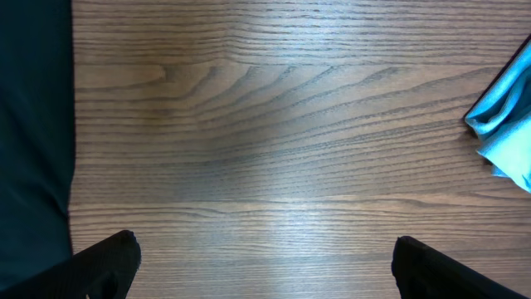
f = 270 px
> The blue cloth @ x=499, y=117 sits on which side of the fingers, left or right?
That's right.
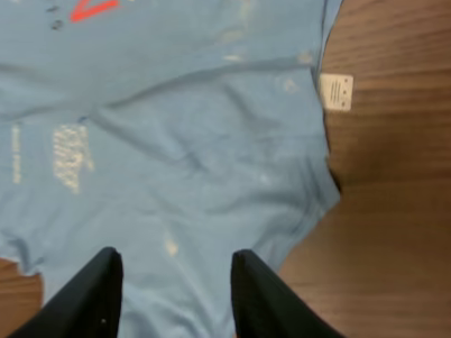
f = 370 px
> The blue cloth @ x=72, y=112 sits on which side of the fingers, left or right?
That's left.
